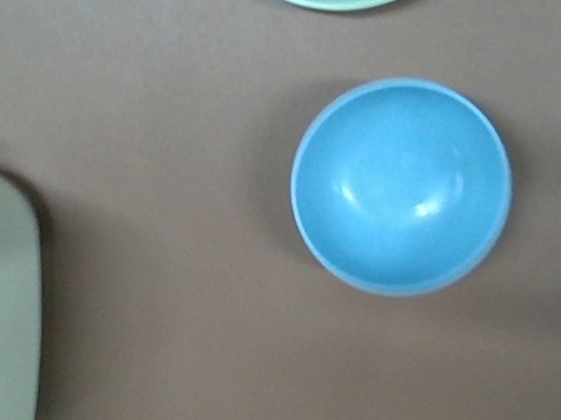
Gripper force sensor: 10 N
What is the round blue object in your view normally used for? It is normally used for holding or serving food.
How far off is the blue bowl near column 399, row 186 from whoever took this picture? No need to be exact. 17 inches
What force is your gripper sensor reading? The gripper force sensor is reading 10 N.
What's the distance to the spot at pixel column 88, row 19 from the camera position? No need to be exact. 18 inches
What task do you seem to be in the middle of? Possibly handling or arranging tableware
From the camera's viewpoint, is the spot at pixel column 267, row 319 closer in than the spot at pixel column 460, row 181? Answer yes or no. no
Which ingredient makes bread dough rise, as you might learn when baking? Yeast
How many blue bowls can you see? You can see one blue bowl.
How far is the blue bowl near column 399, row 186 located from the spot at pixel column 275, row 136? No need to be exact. 4 inches
